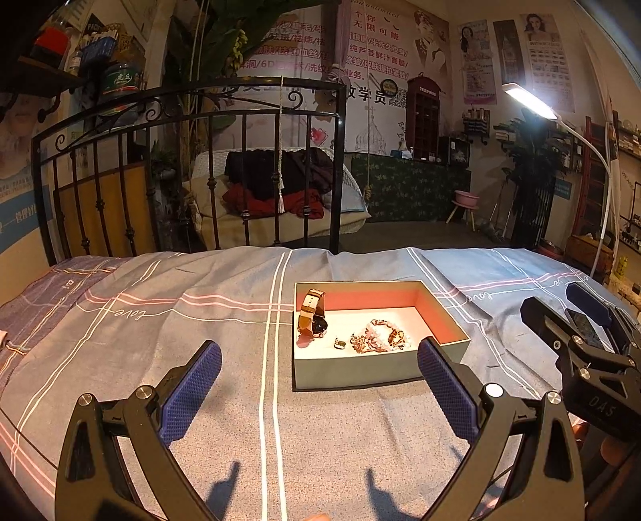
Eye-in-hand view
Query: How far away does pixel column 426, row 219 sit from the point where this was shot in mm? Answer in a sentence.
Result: Pixel column 426, row 219 has a depth from the camera of 2749 mm.
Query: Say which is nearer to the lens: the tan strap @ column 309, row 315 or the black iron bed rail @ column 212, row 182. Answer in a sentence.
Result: Comparing the tan strap @ column 309, row 315 with the black iron bed rail @ column 212, row 182, the nearer to the camera is the tan strap.
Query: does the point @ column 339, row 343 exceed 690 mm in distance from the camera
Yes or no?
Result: no
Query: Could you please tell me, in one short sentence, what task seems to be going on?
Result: It looks like small accessories are being put into or taken out of a box with grippers.
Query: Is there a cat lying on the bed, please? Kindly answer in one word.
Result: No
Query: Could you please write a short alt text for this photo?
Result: Two gripper jaws reach over a bed where an open box holds a watch and some jewelry.
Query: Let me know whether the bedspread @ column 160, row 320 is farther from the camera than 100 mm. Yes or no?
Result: yes
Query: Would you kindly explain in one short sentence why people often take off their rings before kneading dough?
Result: Dough easily sticks to rings and is hard to clean out of them.
